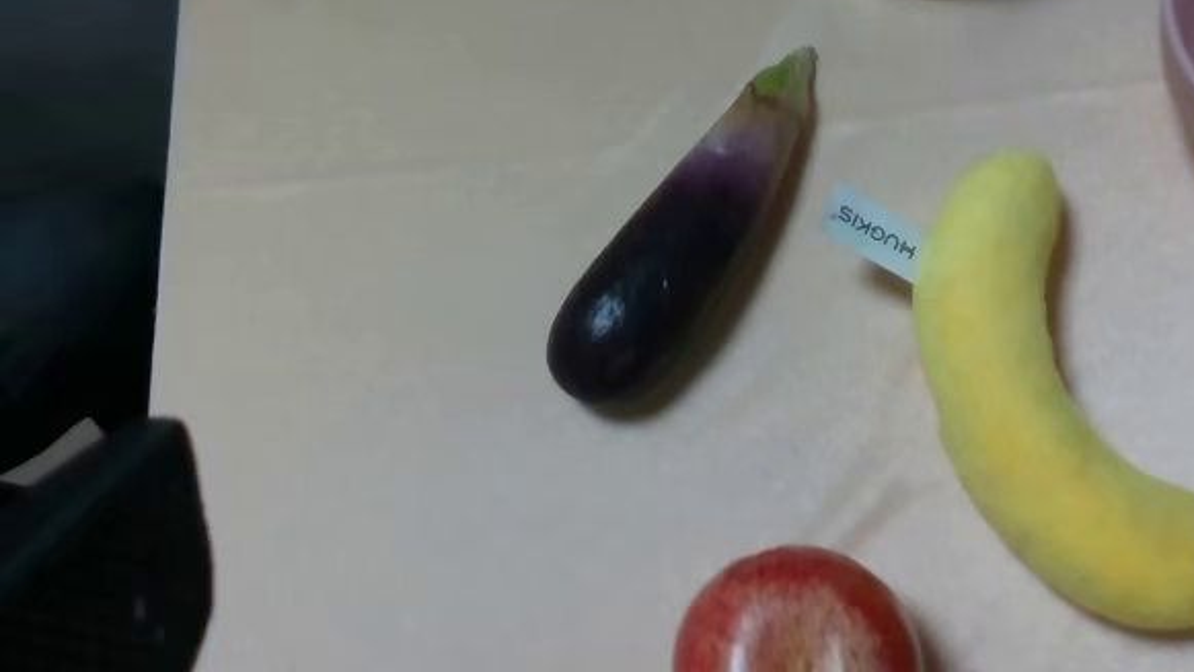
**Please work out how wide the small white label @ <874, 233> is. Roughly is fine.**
approx. 18 mm

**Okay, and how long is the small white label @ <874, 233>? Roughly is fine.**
approx. 34 mm

